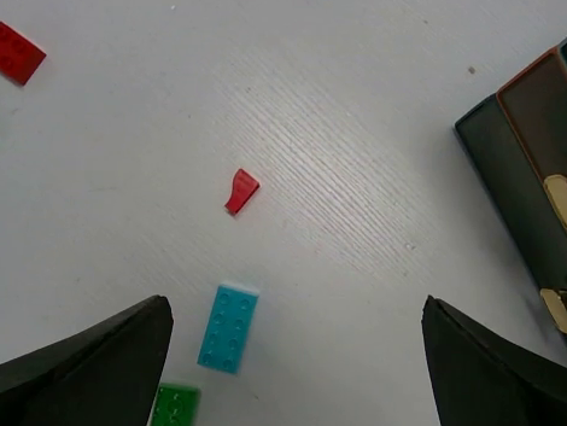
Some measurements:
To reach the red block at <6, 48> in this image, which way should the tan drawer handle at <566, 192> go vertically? up
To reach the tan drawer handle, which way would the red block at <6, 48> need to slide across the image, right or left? right
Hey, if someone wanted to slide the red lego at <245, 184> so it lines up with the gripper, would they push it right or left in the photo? right
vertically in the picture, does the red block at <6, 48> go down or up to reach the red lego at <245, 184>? down
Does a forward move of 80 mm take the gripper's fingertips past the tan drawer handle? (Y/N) N
